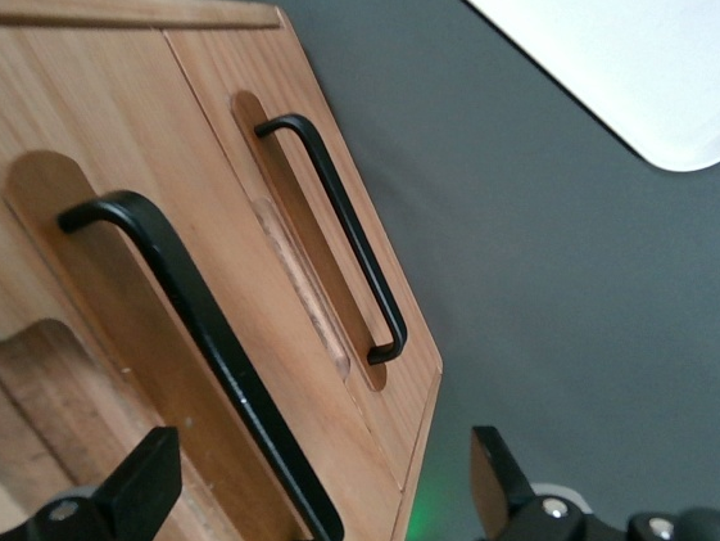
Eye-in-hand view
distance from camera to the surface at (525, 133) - 14.4 in
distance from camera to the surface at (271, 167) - 11.4 in
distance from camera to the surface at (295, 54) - 14.5 in
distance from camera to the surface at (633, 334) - 16.0 in
